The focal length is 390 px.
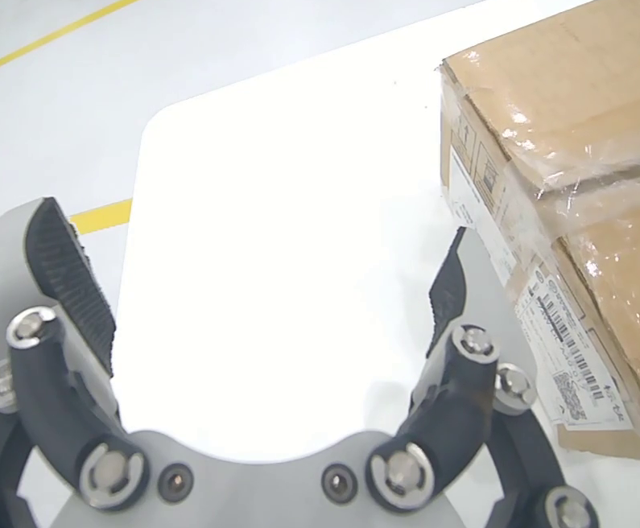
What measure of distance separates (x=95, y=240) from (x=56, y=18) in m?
1.801

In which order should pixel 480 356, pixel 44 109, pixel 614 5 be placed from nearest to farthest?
1. pixel 480 356
2. pixel 614 5
3. pixel 44 109

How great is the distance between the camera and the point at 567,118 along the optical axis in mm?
219

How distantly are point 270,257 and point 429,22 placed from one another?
366 millimetres

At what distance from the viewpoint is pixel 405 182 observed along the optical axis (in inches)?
16.25

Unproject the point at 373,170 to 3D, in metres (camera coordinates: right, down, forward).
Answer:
(0.060, -0.103, 0.427)

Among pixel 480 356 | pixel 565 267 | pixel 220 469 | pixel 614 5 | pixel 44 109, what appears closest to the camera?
pixel 220 469

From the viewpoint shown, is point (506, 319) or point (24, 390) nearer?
point (24, 390)

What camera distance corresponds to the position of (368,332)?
0.370 metres

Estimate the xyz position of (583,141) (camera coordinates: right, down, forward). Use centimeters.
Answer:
(14.0, -6.5, 21.2)

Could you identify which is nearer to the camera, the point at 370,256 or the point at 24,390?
the point at 24,390

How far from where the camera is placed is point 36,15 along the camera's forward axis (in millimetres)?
2060

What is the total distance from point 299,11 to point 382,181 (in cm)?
140.7

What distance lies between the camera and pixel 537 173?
21.2 cm

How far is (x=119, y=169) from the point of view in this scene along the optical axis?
137.0 centimetres

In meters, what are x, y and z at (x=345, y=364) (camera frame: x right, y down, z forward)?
(0.022, 0.089, 0.366)

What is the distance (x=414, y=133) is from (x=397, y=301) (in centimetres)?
19.1

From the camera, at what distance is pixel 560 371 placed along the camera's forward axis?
258 millimetres

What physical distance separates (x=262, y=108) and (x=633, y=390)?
1.513ft

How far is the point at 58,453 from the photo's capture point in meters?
0.065

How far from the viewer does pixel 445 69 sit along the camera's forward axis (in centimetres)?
25.4

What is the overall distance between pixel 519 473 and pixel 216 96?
1.834 ft

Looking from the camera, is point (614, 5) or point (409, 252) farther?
point (409, 252)
